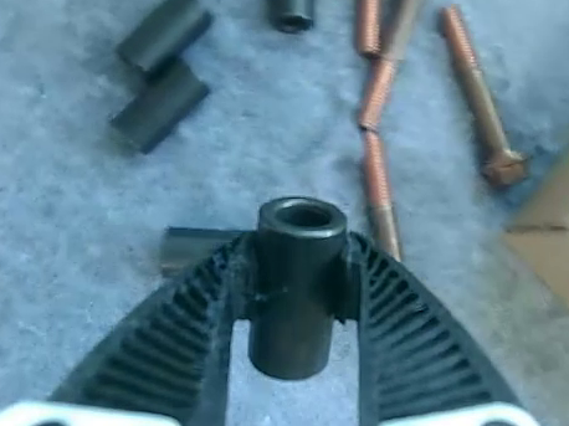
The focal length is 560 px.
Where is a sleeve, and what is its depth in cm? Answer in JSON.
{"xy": [296, 324], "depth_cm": 11.8}
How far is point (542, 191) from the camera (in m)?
0.213
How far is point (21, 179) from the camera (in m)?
0.200
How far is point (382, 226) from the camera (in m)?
0.208
